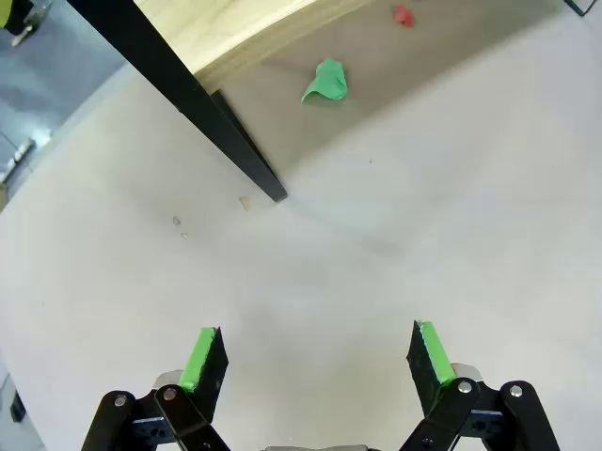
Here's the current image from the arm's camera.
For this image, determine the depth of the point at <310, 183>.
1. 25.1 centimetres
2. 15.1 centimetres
1.
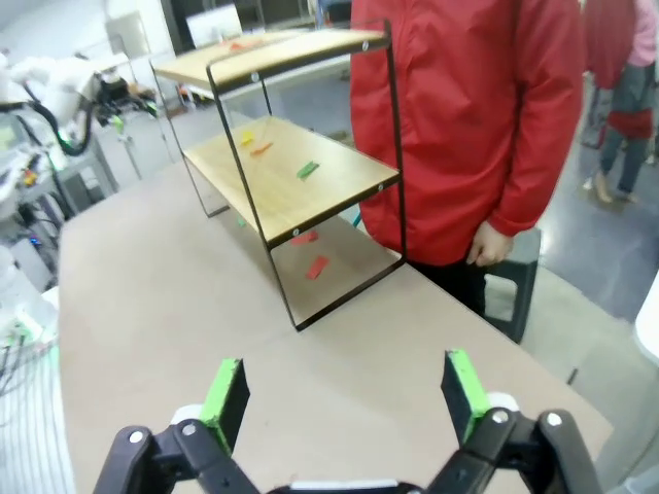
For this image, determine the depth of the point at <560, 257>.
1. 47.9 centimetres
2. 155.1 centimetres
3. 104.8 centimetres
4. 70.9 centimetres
2.
